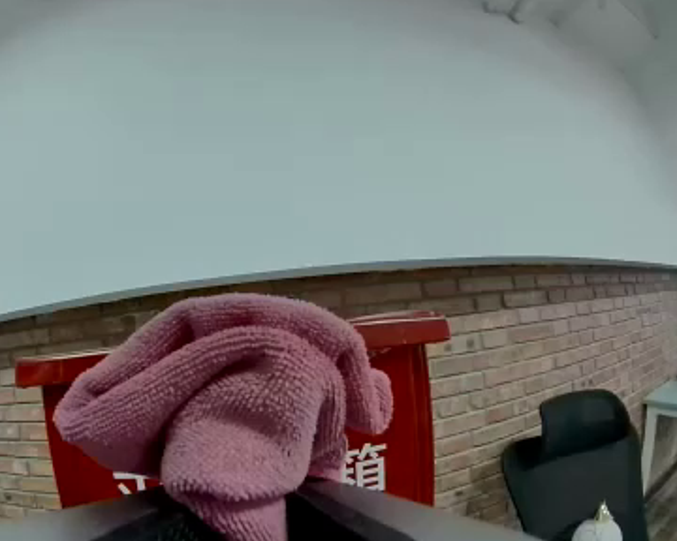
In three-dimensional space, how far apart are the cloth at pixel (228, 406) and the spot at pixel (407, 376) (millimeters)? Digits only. 196
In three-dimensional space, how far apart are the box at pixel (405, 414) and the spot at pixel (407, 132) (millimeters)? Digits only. 814
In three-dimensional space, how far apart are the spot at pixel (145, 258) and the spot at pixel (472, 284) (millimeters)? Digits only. 895
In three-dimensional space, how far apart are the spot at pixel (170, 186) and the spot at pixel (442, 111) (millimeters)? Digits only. 847
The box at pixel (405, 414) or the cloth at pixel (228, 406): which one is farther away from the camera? box
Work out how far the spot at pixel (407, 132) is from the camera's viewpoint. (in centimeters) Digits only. 83.5
